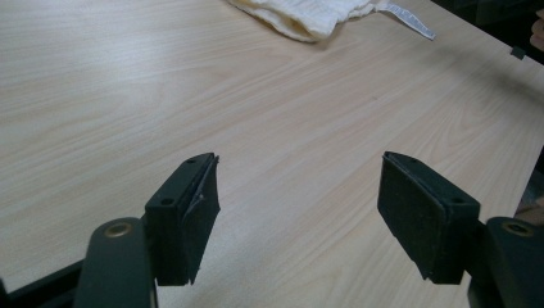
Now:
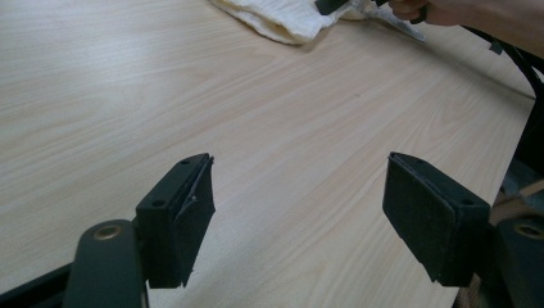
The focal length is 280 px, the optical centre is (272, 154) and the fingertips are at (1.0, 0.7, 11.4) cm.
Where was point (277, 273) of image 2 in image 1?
[294, 276]
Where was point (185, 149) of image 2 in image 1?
[203, 148]
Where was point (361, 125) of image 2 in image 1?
[379, 128]
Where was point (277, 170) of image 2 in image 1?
[294, 171]
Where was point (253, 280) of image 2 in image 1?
[270, 282]
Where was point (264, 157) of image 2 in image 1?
[282, 158]
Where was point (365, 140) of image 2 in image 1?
[382, 144]
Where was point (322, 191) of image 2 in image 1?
[339, 194]
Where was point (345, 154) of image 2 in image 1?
[362, 158]
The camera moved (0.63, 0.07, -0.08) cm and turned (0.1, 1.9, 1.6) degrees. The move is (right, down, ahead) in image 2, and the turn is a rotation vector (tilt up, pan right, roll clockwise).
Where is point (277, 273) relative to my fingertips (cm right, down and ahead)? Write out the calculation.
Same point in image 1: (294, 276)
Lens distortion: small
With the camera's turn undone = (294, 276) rotated by (-0.1, -1.9, -1.6) degrees = (288, 276)
Shift in x = 288 - 277 = 11 px
Pixels from centre = 288 - 272 = 16 px
Depth = (focal length · move right - pixels from centre · move ahead) / shift = (280 · 0.63 - 16 · (-0.08)) / 11 = (176.4 - (-1.28)) / 11 = 177.68 / 11 = 16.2 cm
Right of the camera = (x - centre x) · depth / focal length = (277 - 272) · 16.2 / 280 = 0.3 cm
Down from the camera = (y - centre y) · depth / focal length = (273 - 154) · 16.2 / 280 = 6.9 cm
From the fingertips = (right, down, depth) - fingertips = (0.3, 6.9, 16.2) - (1.0, 0.7, 11.4) = (-0.7, 6.2, 4.8) cm
Is that point where the fingertips would close? no
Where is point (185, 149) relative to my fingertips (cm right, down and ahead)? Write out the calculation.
Same point in image 1: (203, 148)
Lens distortion: small
With the camera's turn undone = (203, 148) rotated by (-0.1, -1.9, -1.6) degrees = (193, 151)
Shift in x = 193 - 185 = 8 px, too small to triangulate
Depth ≈ 19.2 cm
Right of the camera = (x - centre x) · depth / focal length = (185 - 272) · 19.2 / 280 = -6.0 cm
Down from the camera = (y - centre y) · depth / focal length = (149 - 154) · 19.2 / 280 = -0.3 cm
From the fingertips = (right, down, depth) - fingertips = (-6.0, -0.3, 19.2) - (1.0, 0.7, 11.4) = (-7.0, -1.0, 7.8) cm
Is that point where the fingertips would close? no
